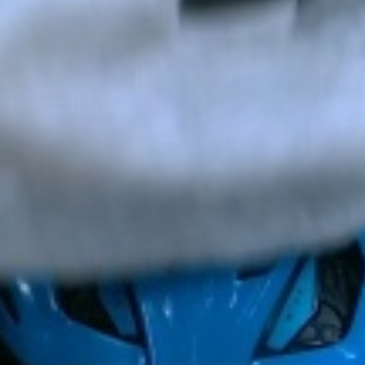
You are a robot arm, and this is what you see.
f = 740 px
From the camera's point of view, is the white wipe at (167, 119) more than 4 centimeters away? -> Yes
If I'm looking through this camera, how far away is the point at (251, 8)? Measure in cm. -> 7.1 centimeters
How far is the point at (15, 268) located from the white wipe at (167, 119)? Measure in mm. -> 19 millimeters
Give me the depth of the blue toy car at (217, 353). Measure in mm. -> 80 millimeters
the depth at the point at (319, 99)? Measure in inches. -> 2.6 inches
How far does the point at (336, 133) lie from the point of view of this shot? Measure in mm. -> 66 millimeters
